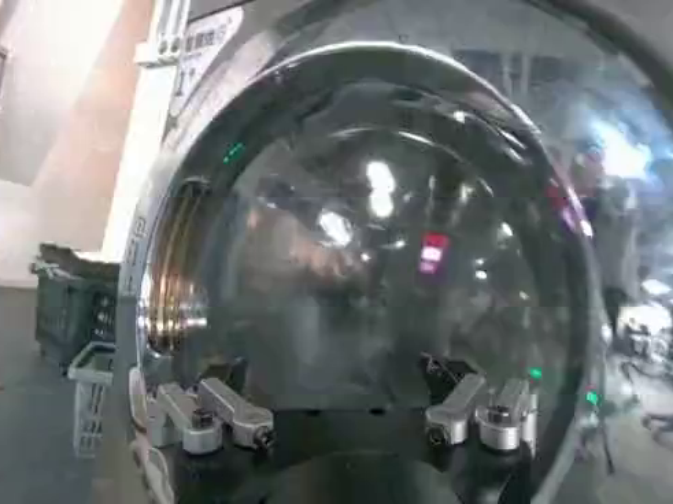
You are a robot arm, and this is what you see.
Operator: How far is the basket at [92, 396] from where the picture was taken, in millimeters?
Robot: 1028 mm
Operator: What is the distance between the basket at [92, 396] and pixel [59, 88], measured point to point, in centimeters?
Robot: 109.0 cm
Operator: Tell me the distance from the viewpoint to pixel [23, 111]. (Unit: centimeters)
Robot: 140.4 cm
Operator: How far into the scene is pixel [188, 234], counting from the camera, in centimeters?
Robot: 46.2 cm
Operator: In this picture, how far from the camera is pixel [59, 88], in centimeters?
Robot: 149.4 cm
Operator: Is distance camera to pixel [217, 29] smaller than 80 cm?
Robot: yep
